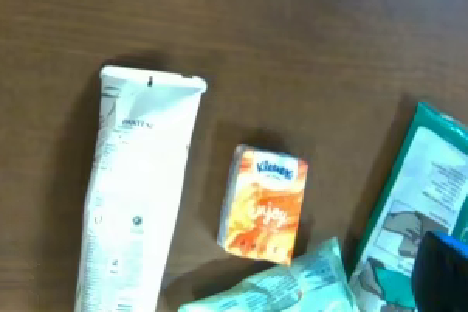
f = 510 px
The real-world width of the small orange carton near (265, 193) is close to 5.4 centimeters.
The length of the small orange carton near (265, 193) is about 7.6 centimeters.
